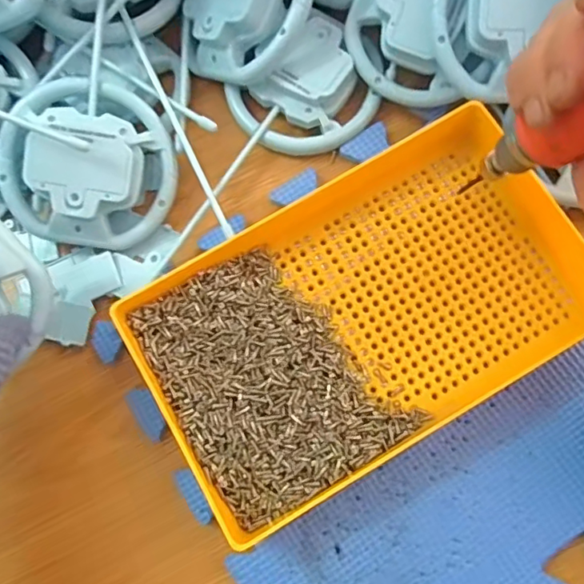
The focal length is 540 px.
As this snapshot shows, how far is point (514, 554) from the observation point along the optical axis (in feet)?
0.931

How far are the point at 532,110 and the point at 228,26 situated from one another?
210 millimetres

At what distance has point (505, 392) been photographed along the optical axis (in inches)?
12.07

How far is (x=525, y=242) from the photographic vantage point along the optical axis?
1.037 ft

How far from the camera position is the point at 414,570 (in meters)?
0.285

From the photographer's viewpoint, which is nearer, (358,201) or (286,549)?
(286,549)

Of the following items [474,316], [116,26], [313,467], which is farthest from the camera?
[116,26]

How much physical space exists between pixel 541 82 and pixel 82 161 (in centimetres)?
25.2

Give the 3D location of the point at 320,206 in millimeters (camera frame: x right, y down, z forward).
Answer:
(18, -53, 336)

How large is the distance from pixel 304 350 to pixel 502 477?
0.439 feet

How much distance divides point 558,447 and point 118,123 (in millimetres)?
323

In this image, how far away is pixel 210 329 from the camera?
30.4cm

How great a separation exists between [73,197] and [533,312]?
0.279 m

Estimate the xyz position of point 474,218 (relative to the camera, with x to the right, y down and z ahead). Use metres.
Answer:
(0.111, -0.045, 0.325)

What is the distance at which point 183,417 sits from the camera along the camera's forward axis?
28.6 cm

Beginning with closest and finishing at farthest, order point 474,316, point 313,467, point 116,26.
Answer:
point 313,467 → point 474,316 → point 116,26

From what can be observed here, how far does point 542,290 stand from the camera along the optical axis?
310mm

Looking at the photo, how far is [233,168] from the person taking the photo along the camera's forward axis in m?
0.354

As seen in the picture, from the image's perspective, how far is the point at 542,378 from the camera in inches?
12.11

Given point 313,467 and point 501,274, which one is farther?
point 501,274

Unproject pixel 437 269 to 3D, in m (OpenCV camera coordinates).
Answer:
(0.087, -0.014, 0.317)

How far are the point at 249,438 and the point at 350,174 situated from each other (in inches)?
6.83

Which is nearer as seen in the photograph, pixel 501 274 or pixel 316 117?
pixel 501 274
